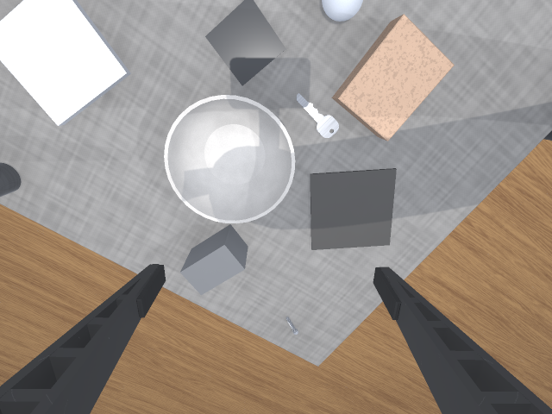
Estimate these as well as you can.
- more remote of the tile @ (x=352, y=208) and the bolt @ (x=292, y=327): the bolt
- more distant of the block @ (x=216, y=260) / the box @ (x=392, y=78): the block
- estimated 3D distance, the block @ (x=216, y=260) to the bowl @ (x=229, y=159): 0.10 m
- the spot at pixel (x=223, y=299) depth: 0.35 m
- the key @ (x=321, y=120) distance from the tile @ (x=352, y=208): 0.10 m
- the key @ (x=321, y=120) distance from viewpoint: 0.28 m
